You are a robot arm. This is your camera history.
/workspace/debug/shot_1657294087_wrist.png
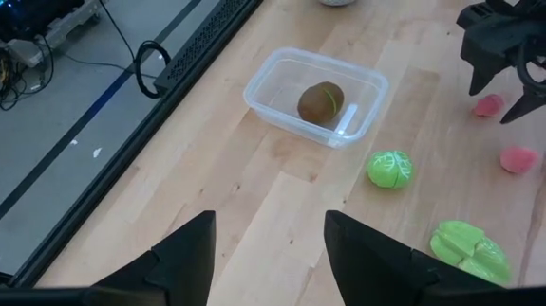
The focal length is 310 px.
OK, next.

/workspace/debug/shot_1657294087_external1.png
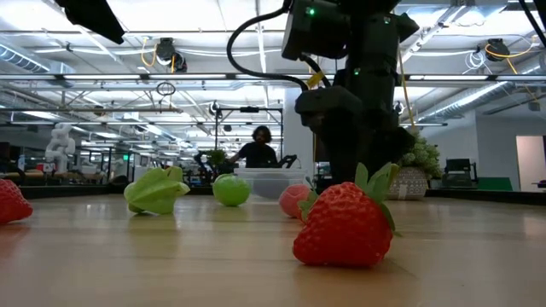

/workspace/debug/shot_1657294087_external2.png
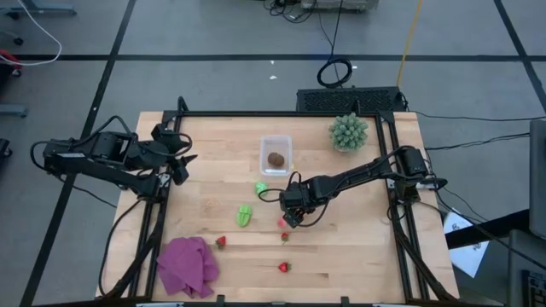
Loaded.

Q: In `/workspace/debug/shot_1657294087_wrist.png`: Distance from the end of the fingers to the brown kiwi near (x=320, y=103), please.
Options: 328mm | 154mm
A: 328mm
